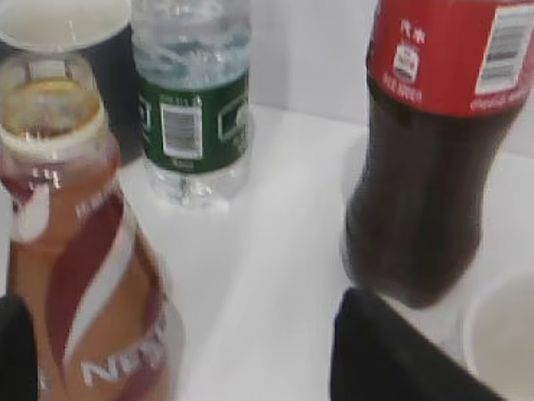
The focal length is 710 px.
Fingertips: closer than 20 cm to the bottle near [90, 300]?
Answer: Yes
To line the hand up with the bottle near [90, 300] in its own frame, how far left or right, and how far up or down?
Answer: Left: 2.7 cm and down: 3.8 cm
